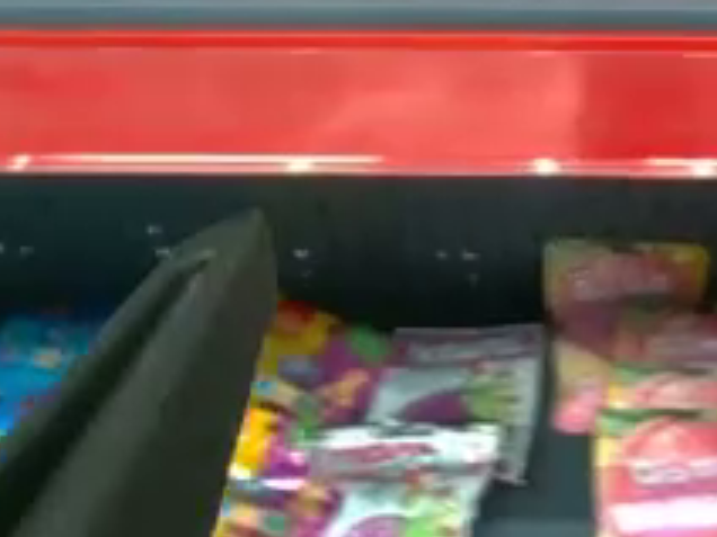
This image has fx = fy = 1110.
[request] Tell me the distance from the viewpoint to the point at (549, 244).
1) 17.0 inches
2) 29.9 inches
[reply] 2
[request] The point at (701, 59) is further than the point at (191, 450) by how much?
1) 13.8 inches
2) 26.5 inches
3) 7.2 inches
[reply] 3
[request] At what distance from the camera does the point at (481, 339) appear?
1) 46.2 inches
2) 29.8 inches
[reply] 2
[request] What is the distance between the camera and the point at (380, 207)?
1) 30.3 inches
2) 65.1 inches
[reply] 1
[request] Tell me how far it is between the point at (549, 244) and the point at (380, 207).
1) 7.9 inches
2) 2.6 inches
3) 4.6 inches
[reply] 3
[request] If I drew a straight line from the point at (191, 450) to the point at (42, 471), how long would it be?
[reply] 0.6 inches
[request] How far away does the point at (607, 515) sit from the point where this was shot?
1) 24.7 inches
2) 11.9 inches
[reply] 1
